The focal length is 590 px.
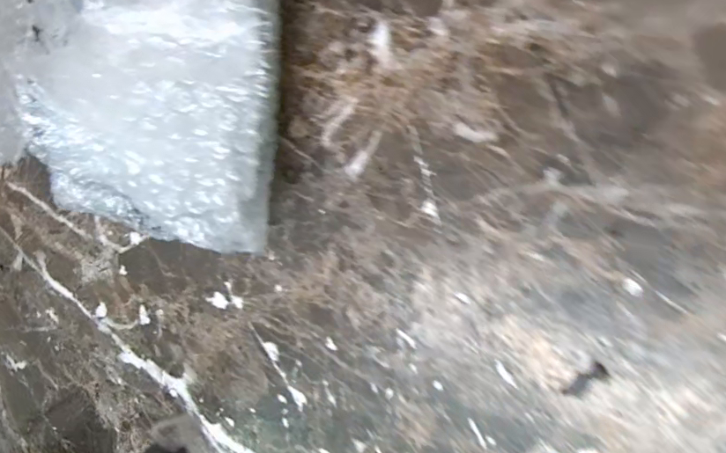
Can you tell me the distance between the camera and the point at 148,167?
23.6 centimetres

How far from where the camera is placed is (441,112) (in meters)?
0.200

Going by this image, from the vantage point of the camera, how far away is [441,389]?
0.230 meters

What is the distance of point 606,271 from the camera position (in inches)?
7.02

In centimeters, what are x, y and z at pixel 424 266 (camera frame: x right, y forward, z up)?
(2.4, 22.1, -1.3)

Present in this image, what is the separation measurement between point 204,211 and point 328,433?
10.7cm

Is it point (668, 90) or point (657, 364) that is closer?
point (668, 90)

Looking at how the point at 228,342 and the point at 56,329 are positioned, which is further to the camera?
the point at 56,329

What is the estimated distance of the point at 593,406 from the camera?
0.633 ft

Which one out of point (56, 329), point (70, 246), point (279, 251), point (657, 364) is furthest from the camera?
point (56, 329)

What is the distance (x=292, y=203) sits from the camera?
25.6 centimetres

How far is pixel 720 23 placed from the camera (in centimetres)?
14.0

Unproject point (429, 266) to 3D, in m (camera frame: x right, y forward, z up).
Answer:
(0.026, 0.220, -0.013)

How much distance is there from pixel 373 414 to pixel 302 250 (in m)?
0.069

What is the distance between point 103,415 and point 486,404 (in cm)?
26.1

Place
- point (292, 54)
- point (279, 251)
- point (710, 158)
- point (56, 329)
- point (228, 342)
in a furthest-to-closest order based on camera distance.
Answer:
point (56, 329) → point (228, 342) → point (279, 251) → point (292, 54) → point (710, 158)

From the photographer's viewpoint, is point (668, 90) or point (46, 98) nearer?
point (668, 90)

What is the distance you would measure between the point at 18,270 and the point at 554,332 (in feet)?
1.152

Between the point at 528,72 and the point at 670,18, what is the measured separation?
0.045 metres

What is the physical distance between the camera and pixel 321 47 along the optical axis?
226 millimetres

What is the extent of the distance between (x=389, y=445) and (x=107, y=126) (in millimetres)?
163

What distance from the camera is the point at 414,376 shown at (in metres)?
0.237

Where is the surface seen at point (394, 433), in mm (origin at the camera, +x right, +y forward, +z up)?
(15, 251, -75)
